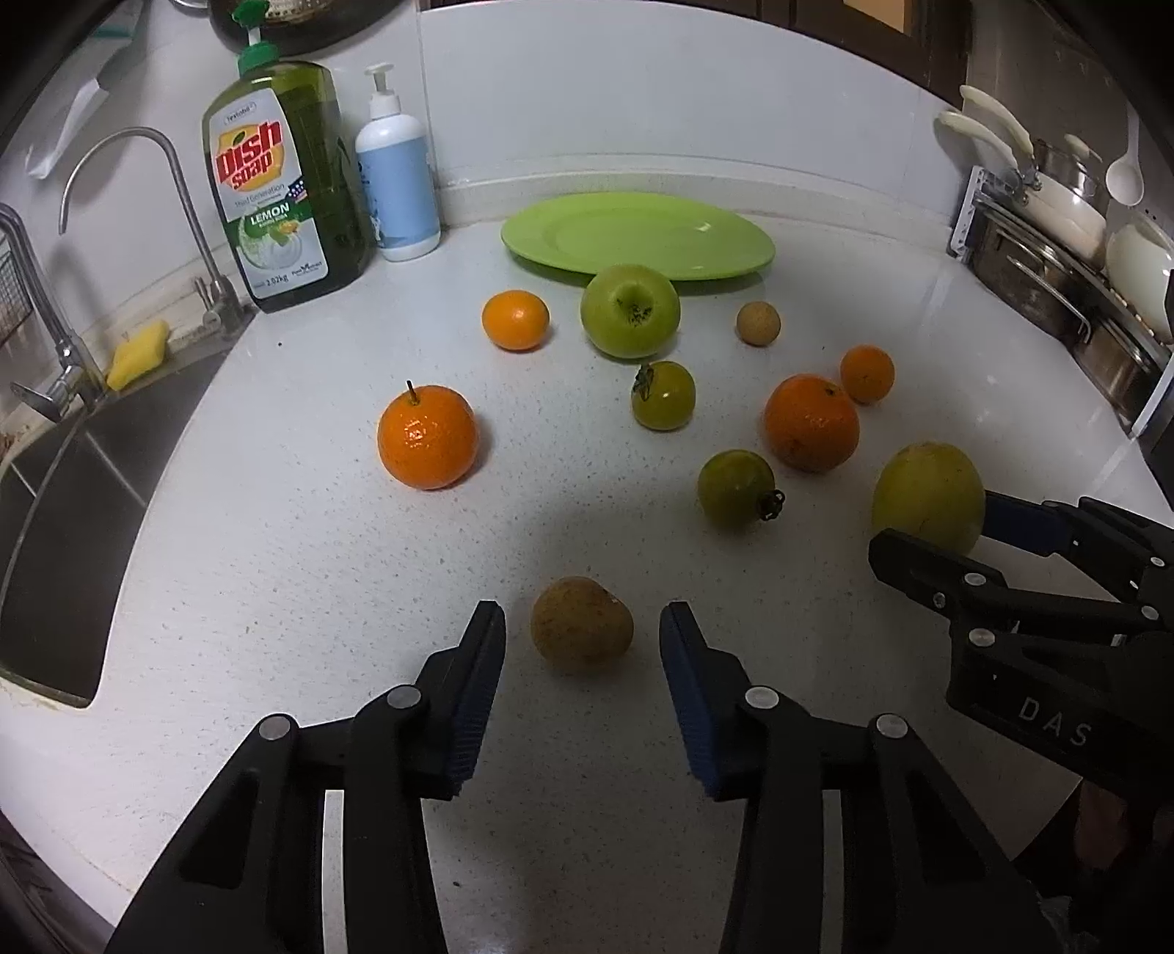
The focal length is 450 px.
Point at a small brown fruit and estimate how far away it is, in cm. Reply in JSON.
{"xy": [580, 623], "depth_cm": 11.7}
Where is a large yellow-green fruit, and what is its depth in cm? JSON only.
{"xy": [928, 495], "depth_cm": 12.3}
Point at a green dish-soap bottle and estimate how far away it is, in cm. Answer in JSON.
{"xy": [282, 183], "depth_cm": 21.9}
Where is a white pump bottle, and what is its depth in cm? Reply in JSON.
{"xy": [398, 187], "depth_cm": 28.0}
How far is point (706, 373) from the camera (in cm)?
22.2
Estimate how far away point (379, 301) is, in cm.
29.0
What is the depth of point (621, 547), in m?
0.160
